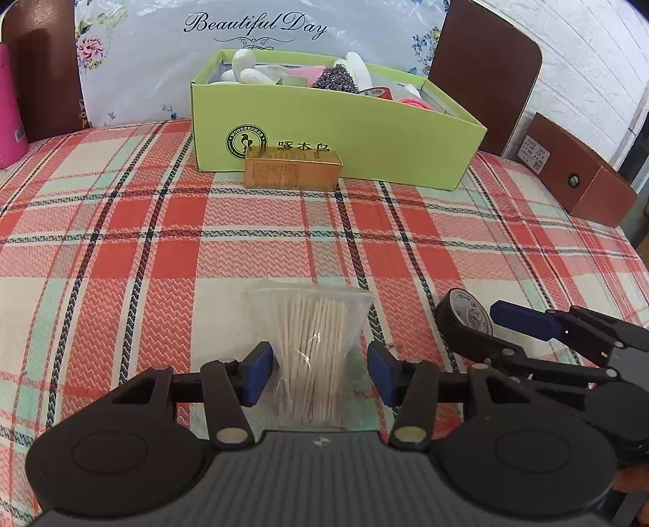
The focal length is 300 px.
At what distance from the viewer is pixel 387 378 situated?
104 millimetres

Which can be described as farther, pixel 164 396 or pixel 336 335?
pixel 336 335

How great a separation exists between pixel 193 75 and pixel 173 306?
1.002ft

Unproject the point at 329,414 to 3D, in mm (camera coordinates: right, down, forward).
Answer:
(5, 71, 141)

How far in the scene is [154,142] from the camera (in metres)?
0.28

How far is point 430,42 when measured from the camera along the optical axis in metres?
0.30

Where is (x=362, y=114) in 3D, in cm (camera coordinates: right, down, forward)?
(3.5, -13.4, 22.6)

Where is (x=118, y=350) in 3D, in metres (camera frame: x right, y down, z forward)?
(-0.118, 0.045, 0.144)

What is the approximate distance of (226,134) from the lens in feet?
0.74

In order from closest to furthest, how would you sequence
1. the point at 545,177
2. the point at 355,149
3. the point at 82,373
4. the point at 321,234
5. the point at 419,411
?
the point at 419,411
the point at 82,373
the point at 321,234
the point at 355,149
the point at 545,177

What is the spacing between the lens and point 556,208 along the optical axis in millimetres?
370

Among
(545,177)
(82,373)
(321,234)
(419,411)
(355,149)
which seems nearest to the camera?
(419,411)

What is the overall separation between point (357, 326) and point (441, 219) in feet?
0.55

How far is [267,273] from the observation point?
0.20 meters

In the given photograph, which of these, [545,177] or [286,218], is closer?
[286,218]

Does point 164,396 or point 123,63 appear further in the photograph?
point 123,63

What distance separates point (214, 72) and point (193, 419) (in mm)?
310

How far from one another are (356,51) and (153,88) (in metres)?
0.27

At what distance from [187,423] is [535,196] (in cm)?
50.5

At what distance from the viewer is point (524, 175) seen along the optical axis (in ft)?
1.33

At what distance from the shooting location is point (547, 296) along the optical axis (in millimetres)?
243

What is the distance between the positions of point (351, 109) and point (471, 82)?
28.4 cm

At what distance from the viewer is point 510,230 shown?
0.983 feet
